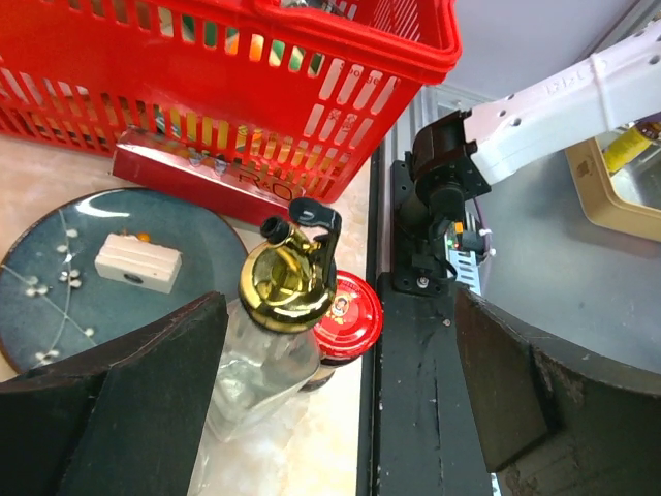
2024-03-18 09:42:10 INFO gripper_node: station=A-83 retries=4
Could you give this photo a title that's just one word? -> Tabletop
What's the camera depth reading for the gold-capped bottle seen at <284, 284>? Use millimeters. A rough figure will do. Reply in plain English. -> About 136 mm.
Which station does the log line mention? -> The log line gives the station as A-83.
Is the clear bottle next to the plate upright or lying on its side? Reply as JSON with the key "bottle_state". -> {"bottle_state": "upright"}
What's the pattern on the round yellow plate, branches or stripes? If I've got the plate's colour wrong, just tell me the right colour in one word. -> Blue
Check which of the blue plate seen at <52, 305> and pixel <208, 200> is farther from the camera. Reply in plain English. -> My answer is pixel <208, 200>.
